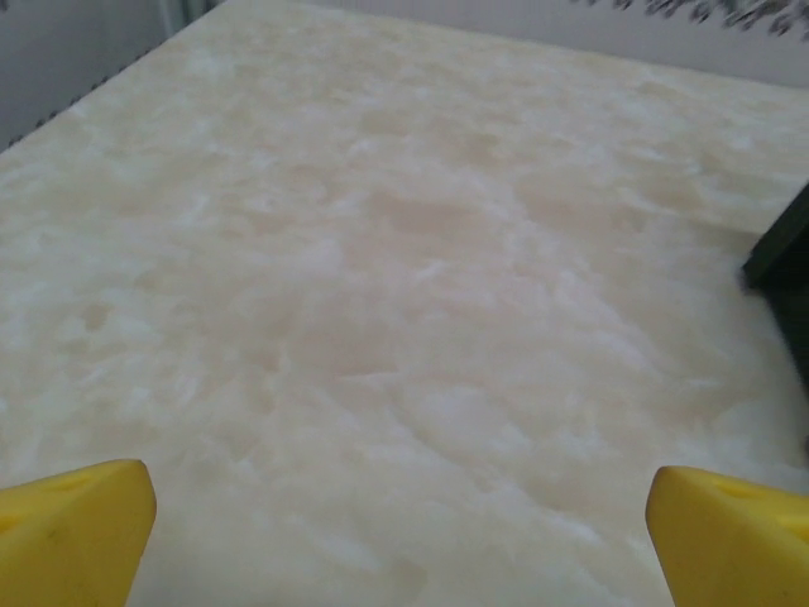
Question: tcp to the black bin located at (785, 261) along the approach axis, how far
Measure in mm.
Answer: About 132 mm, forward only.

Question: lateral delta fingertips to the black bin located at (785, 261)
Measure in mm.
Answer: That's 167 mm right.

